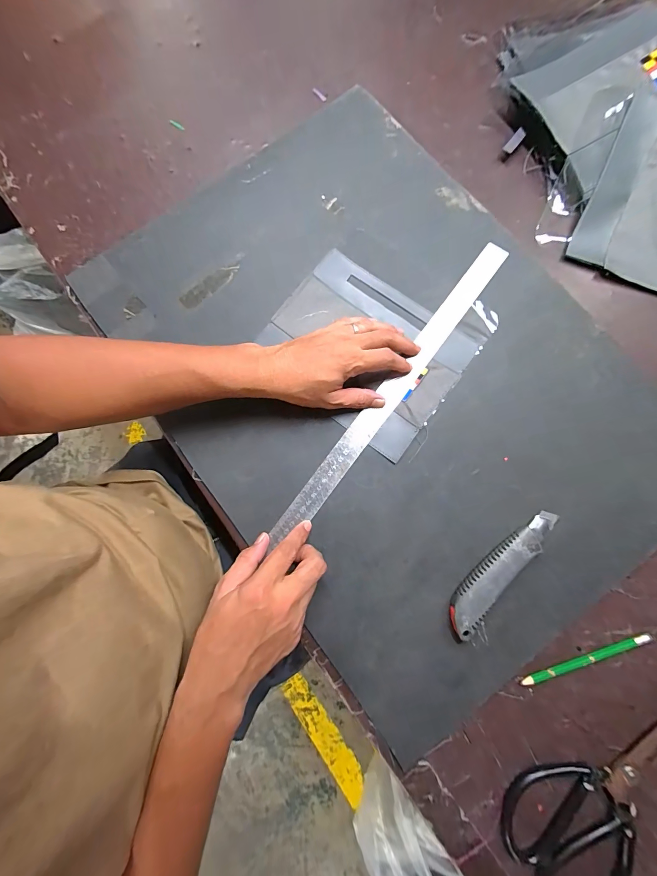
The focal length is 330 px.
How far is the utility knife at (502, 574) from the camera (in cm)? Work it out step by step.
Edges: (548, 512), (452, 630)
Real span across the line of sight ≈ 15.7 cm
Span in pixels = √((548 − 452)² + (630 − 512)²) = 152 px
Depth = focal length × real span / span in pixels = 330 × 15.7 / 152 = 34.1 cm
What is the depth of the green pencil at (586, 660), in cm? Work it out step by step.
Edges: (520, 684), (651, 636)
Real span across the line of sight ≈ 14.0 cm
Span in pixels = √((651 − 520)² + (684 − 636)²) = 140 px
Depth = focal length × real span / span in pixels = 330 × 14.0 / 140 = 33.0 cm
